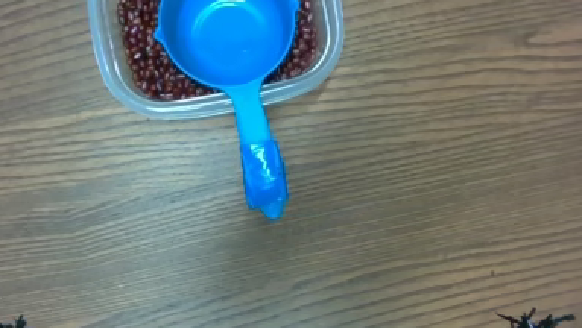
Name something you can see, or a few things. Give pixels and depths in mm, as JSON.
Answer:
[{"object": "blue scoop", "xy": [227, 31], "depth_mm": 352}]

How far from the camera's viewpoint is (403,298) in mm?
408

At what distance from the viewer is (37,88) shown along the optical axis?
37.3 centimetres

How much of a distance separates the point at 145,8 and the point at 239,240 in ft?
0.61

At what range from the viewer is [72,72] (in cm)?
37.5

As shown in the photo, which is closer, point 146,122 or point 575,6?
point 146,122

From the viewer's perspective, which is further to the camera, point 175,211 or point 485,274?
point 485,274

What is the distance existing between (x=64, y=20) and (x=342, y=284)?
303 mm

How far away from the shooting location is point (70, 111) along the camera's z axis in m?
0.38

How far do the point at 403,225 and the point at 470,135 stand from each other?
0.297 ft

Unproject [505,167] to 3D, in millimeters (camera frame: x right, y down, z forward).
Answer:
(174, 3, 411)

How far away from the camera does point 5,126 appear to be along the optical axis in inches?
14.62

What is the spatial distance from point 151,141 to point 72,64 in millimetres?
85

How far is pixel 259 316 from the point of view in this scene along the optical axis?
1.303ft

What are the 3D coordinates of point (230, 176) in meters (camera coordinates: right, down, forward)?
(-0.049, 0.010, 0.390)

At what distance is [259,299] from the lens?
39.6 centimetres

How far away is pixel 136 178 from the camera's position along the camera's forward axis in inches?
15.07

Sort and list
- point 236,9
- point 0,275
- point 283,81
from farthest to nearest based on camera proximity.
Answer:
point 0,275, point 236,9, point 283,81
